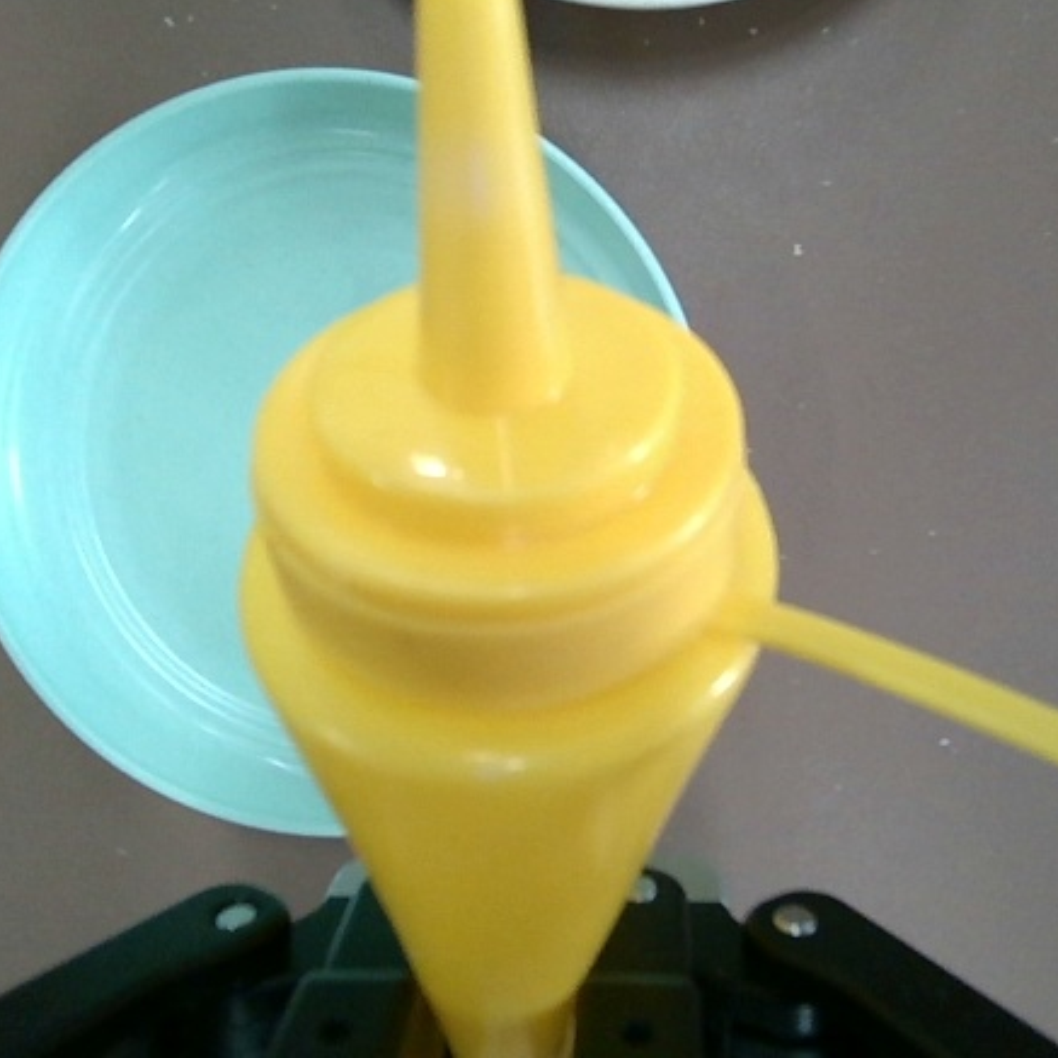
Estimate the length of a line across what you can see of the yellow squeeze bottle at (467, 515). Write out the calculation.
Physical size ≈ 5.1 cm
Edge pixels: (245, 630), (730, 381)
Apparent size = √((730 − 245)² + (630 − 381)²) = 545 px
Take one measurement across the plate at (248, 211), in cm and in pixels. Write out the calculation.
Physical size ≈ 18.0 cm
Edge pixels: (124, 768), (216, 84)
Apparent size = √((216 − 124)² + (768 − 84)²) = 690 px
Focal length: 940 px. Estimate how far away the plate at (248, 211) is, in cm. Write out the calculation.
Distance = focal length × physical size / apparent size = 940 × 18.0 / 690 = 24.5 cm
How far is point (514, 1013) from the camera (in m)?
0.100
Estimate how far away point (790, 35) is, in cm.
26.0
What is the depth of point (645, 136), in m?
0.262
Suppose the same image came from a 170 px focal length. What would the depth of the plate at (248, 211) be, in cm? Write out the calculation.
Distance = focal length × physical size / apparent size = 170 × 18.0 / 690 = 4.4 cm
